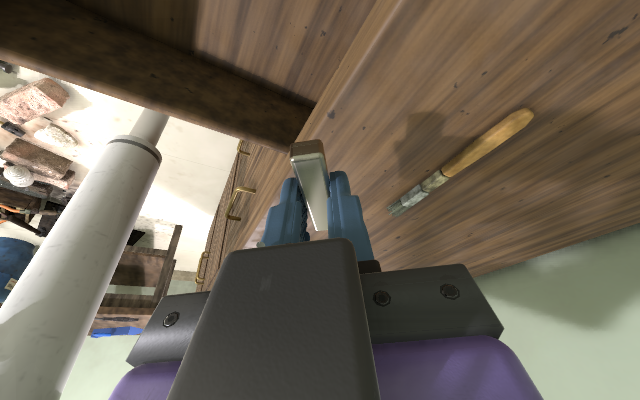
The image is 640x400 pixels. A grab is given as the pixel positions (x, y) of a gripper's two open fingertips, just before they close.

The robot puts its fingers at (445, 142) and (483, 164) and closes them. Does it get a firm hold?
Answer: Yes

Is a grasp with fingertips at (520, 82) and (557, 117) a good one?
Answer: No

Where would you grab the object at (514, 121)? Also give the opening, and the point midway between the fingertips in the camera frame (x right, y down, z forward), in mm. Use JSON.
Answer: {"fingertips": [[418, 169], [457, 178]], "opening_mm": 56, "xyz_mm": [130, -28, 264]}

